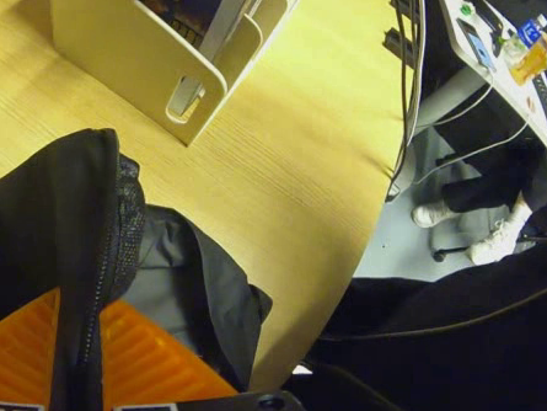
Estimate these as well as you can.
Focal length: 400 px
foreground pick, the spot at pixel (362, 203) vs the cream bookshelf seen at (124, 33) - the cream bookshelf seen at (124, 33)
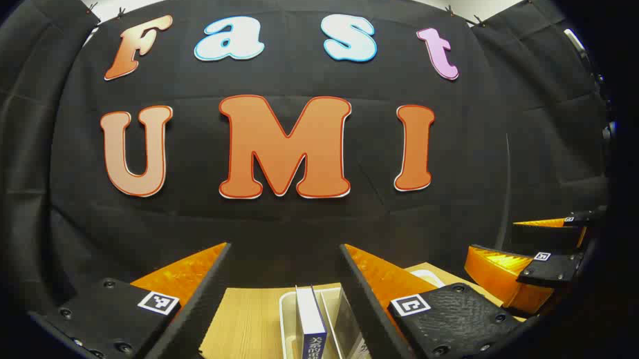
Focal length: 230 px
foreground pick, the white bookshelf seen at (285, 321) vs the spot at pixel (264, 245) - the white bookshelf seen at (285, 321)
